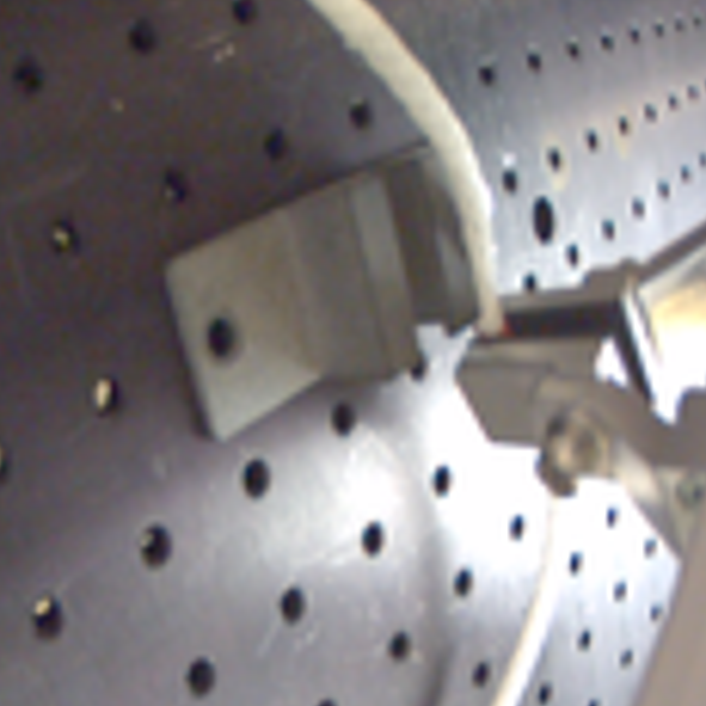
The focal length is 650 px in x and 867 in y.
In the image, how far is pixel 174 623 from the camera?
4.93 inches

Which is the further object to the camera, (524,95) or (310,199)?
(524,95)

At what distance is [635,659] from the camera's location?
232mm

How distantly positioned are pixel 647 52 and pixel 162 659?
0.233m

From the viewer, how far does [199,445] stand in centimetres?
12.8

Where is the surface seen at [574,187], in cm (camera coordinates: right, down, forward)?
(7.1, -4.0, 19.8)

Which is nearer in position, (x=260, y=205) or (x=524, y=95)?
(x=260, y=205)

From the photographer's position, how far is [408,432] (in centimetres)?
16.0

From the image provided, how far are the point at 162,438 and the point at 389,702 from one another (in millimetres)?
81

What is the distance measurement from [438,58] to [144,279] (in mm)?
90

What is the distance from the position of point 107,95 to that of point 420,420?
0.094 m

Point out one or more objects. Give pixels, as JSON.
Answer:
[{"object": "cable", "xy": [414, 95]}]

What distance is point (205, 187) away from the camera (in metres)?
0.128

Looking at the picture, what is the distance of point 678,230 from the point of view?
0.792 feet

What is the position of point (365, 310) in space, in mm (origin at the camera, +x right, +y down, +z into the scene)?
(2, -6, 124)

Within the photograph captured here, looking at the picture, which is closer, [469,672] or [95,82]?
[95,82]

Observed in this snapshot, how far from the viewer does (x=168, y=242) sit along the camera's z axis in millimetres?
124

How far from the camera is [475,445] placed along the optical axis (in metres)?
0.174
